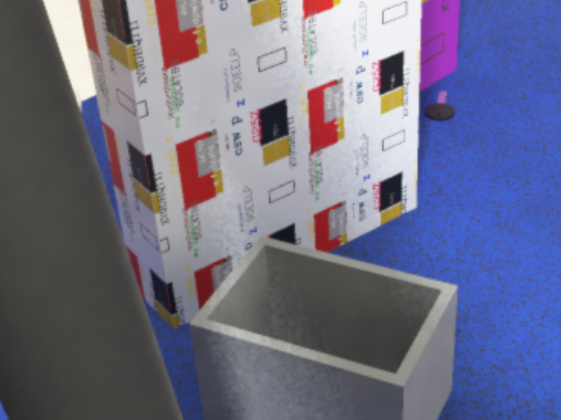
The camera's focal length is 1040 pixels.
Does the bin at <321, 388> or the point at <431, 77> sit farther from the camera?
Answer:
the point at <431, 77>
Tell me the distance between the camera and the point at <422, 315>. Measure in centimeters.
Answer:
55.8 cm
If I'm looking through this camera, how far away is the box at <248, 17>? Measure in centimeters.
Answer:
56.9 cm
